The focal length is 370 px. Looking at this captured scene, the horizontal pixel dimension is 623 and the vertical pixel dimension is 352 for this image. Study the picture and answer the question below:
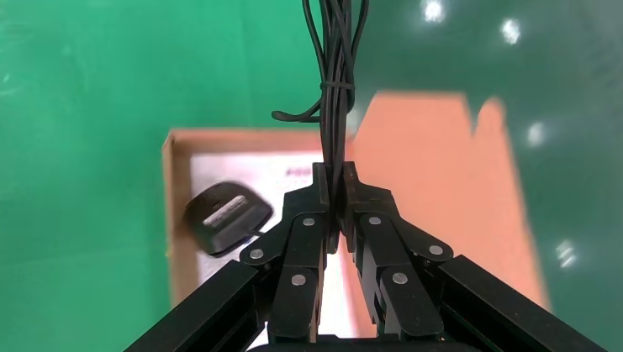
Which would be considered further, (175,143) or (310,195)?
(175,143)

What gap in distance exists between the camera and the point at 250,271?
0.311ft

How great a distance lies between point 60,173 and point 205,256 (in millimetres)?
142

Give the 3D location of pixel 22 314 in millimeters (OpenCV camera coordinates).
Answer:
(-219, 105, 276)

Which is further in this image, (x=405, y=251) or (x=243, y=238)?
(x=243, y=238)

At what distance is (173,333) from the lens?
0.248ft

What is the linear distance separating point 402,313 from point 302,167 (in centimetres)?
33.5

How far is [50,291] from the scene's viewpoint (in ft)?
0.941

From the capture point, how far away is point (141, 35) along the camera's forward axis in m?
0.369

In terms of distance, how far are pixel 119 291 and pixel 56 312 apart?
45 mm

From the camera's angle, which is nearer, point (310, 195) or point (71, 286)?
point (310, 195)

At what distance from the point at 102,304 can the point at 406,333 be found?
305mm

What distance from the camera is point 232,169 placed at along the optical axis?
14.45 inches

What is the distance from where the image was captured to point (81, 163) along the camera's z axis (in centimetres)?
31.8

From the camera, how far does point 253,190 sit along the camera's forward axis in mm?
372

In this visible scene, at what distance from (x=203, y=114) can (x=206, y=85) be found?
1.36 inches

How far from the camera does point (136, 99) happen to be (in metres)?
0.352

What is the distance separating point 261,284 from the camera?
97mm

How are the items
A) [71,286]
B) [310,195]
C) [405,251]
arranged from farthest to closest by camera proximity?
[71,286] → [310,195] → [405,251]

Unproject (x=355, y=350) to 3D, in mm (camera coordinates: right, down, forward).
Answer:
(8, 32, 67)

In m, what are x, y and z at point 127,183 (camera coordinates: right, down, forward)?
(-0.167, 0.007, 0.331)

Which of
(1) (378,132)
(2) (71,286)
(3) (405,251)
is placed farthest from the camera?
(1) (378,132)

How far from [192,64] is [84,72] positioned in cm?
10.1
